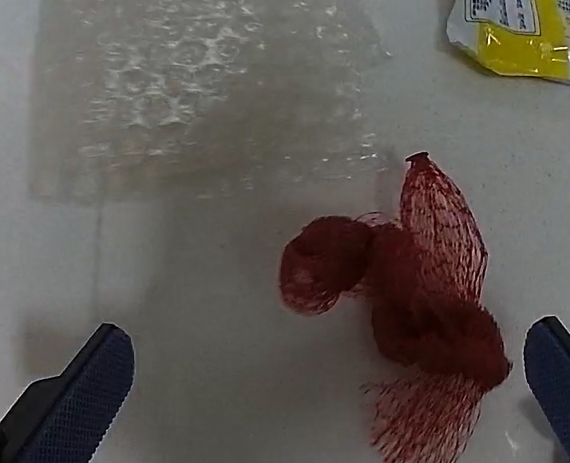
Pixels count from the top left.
What distance separates the surface at (565, 223) from the surface at (132, 316)? Roughly is fine. Write numbers in words.
one hundred fifty-eight millimetres
What distance is the surface at (512, 202) from the camera at? Roughly is fine. Write numbers in words.
one hundred sixty-seven millimetres
Camera-to-surface at (248, 152) range? Roughly is fine. Write numbers in words.
one hundred sixty-six millimetres
Which is closer to where the photo was taken from, the surface at (192, 3) or the surface at (150, 262)?
the surface at (150, 262)
Let me know the depth of the surface at (132, 316). Roughly is fine. Write numbers in words.
one hundred forty-seven millimetres
I'd like the distance from the camera to the surface at (431, 103). Roughly is fine. Write numbers in words.
one hundred seventy-seven millimetres
